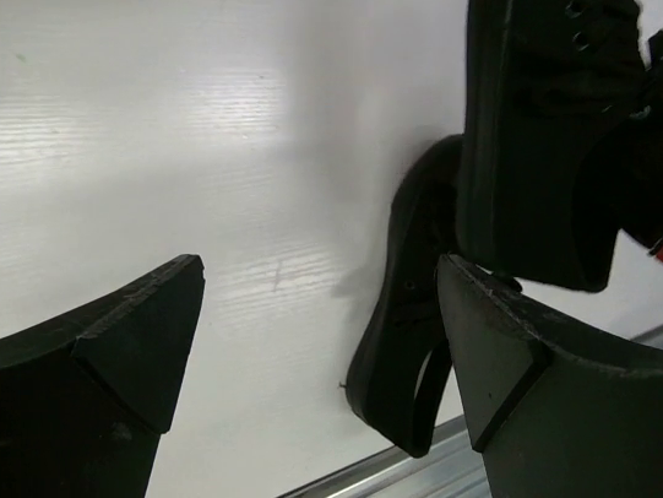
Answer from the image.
Question: By how much should the gripper move forward to bring its tips level with the black shoe near column 559, row 80 (centimetres)?
Answer: Roughly 11.6 cm.

Question: quick check: the black shoe near column 559, row 80 left or right of the tool tip
Answer: right

